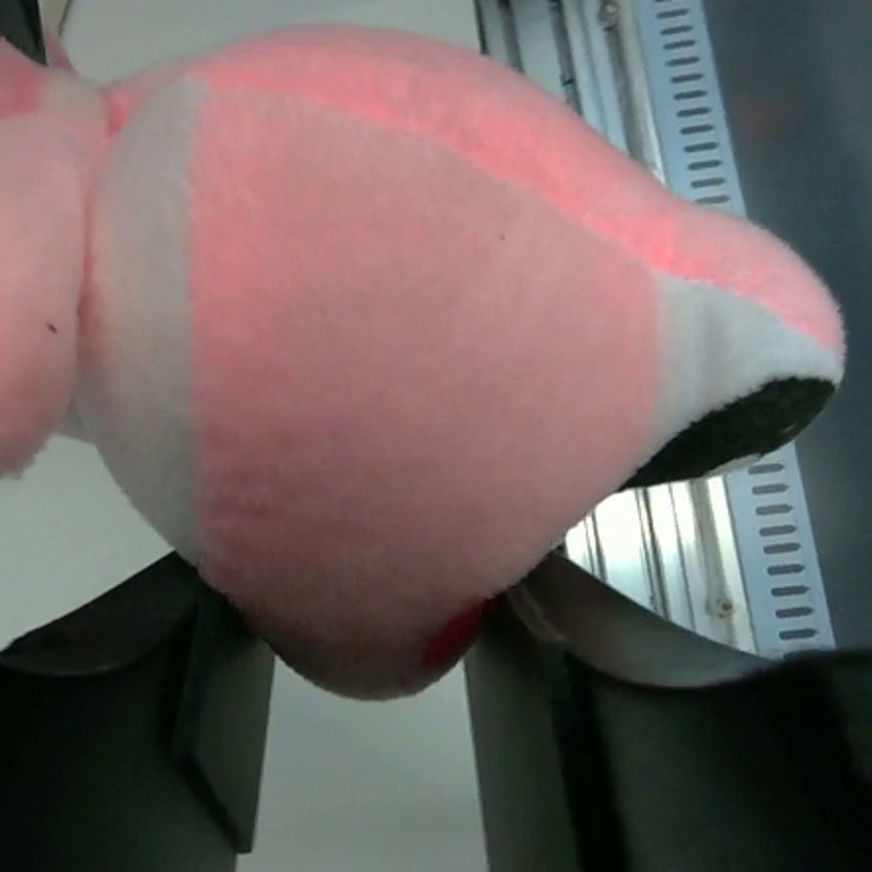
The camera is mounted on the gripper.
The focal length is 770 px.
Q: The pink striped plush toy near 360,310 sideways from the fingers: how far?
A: Left 0.001 m.
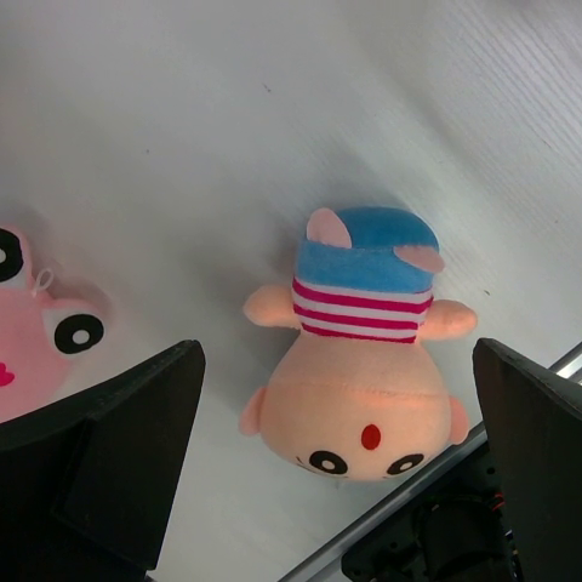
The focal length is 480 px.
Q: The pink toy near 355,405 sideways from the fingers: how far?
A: Right 0.010 m.
